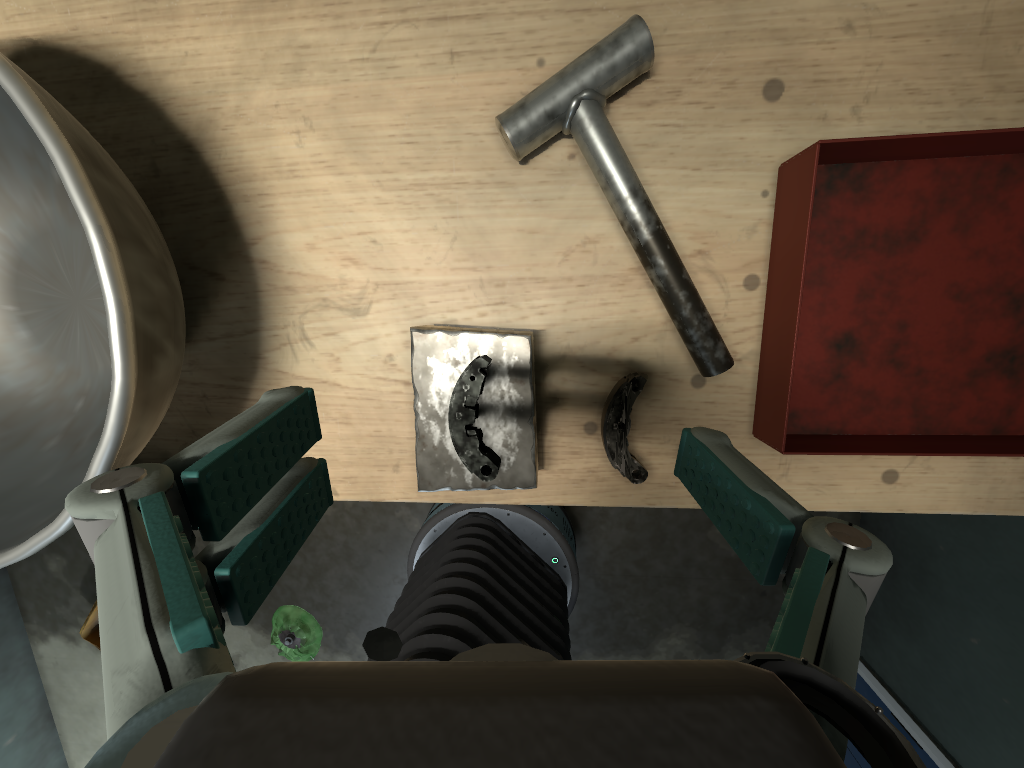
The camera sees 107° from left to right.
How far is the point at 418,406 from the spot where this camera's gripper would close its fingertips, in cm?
15.6

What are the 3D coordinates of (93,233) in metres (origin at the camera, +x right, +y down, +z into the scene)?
(-0.207, -0.074, 0.189)

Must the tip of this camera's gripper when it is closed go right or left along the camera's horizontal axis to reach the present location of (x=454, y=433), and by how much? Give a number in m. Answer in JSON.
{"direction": "left", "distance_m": 0.035}

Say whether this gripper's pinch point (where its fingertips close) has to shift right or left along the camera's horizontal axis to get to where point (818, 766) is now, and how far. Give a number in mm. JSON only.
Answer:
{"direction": "right", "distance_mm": 16}

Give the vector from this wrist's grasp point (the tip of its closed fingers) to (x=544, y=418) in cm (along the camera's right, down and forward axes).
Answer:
(2.9, 0.6, 17.7)

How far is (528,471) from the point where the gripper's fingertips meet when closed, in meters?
0.150

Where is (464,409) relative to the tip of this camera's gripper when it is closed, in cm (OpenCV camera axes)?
(-2.8, -0.5, 12.1)

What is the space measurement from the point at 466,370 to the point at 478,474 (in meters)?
0.072

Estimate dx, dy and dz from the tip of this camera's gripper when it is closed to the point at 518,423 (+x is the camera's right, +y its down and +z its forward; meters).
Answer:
(0.008, 0.006, 0.138)

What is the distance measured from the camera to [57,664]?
1642 mm

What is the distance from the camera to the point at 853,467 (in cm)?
29.3

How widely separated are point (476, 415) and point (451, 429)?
2.1 cm

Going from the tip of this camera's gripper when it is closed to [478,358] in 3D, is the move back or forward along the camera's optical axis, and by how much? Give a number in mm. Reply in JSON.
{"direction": "forward", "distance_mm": 114}

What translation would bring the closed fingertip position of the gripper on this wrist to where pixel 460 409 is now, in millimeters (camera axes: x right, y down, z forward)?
(-31, -5, 121)

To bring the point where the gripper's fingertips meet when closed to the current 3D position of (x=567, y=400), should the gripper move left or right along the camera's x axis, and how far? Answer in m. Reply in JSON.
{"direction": "right", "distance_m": 0.047}

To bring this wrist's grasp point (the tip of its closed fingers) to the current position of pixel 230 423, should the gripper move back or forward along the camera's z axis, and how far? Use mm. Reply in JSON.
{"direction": "back", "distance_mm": 34}

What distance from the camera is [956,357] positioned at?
0.270 m

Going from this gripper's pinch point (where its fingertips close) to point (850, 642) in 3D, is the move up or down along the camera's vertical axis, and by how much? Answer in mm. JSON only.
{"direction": "down", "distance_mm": 22}

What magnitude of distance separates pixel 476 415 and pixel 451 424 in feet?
0.064

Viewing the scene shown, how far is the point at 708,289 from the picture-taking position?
0.911 ft
